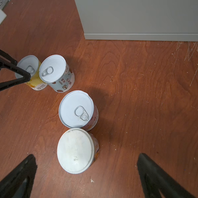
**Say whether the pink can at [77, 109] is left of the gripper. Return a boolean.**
true

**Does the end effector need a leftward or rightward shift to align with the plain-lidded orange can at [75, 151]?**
That's left.

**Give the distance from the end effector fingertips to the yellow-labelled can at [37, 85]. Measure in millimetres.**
I estimate 278 mm.

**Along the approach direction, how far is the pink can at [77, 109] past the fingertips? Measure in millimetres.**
129 mm forward.

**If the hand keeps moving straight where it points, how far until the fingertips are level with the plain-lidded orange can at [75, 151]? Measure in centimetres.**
Close to 6.5 cm.

